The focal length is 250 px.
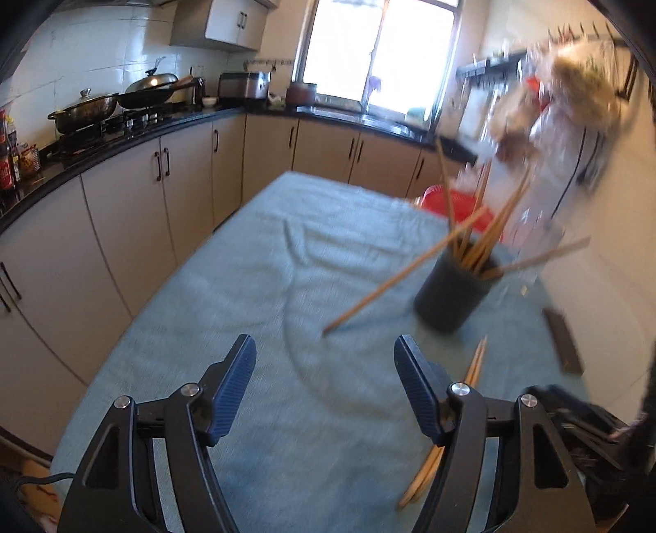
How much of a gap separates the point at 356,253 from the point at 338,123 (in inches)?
46.87

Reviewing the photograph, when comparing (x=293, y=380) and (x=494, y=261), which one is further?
(x=494, y=261)

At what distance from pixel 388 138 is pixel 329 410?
1.402 metres

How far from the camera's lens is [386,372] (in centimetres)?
23.4

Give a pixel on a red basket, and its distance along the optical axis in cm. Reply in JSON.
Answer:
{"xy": [459, 201], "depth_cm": 88.7}

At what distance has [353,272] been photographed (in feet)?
1.113

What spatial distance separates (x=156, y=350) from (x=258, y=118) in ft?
4.948

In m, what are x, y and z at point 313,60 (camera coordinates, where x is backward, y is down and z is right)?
(-1.456, -1.666, -0.094)

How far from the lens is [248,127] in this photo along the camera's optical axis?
1327mm

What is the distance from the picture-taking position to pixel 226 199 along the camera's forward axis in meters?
1.465

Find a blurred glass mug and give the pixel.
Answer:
(533, 230)

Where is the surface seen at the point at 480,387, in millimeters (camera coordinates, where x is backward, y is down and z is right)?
(-231, 133, 180)

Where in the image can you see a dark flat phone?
[564, 345]

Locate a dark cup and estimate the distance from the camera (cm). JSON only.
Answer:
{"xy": [455, 295], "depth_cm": 25.0}

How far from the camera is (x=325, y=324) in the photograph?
266mm

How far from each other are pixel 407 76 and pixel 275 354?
2.046 m

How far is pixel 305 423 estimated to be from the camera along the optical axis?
182 millimetres

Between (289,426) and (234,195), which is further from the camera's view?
(234,195)

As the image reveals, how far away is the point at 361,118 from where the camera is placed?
1370 millimetres

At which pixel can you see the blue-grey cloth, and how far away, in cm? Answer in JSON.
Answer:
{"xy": [246, 287], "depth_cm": 28.1}

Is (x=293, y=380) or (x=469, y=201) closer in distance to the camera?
(x=293, y=380)

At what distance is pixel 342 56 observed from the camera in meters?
1.400
